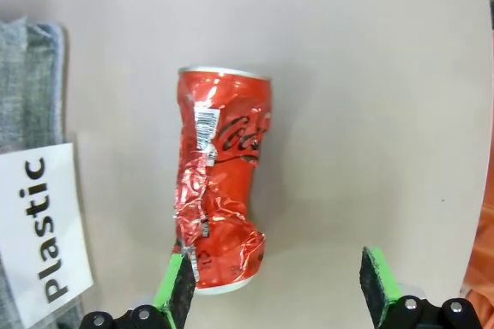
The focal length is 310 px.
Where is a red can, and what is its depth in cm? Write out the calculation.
Position in the image: (218, 196)
Edges: (177, 180), (252, 182)
Apparent size = √((252 − 177)² + (182 − 180)²) = 75 px
Actual size ≈ 4.1 cm
Depth = focal length × actual size ÷ apparent size = 310 × 4.1 ÷ 75 = 16.9 cm
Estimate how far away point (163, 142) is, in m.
0.191
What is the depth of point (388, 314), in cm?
9.0
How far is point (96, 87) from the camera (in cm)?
18.0
